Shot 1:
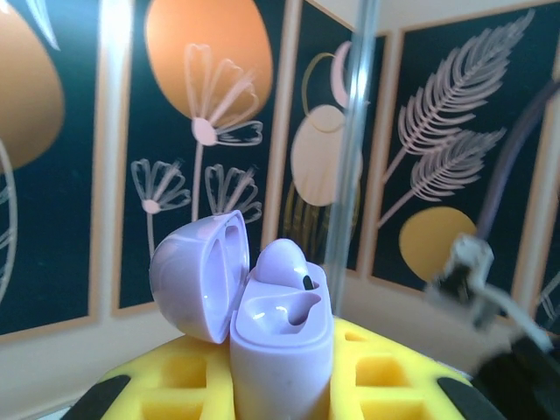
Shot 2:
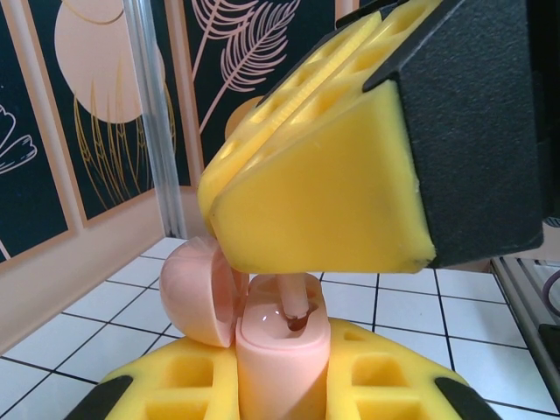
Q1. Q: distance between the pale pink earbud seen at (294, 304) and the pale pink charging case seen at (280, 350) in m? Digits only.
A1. 0.012

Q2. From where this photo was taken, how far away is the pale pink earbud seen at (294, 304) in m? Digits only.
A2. 0.075

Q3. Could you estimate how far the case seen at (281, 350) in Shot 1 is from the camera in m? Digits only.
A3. 0.059

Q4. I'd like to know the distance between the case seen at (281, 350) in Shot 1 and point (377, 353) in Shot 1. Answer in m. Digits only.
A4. 0.024

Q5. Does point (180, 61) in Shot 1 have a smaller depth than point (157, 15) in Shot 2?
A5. yes

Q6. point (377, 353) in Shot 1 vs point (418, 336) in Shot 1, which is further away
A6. point (418, 336) in Shot 1

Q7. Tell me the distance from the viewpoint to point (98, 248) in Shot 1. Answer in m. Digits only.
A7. 0.510

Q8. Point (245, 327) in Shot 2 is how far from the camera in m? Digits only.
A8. 0.071

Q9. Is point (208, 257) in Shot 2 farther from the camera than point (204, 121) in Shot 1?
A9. no

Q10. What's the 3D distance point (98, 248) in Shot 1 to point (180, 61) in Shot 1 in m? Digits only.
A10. 0.319

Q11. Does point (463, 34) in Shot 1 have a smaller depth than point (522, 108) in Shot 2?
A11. no

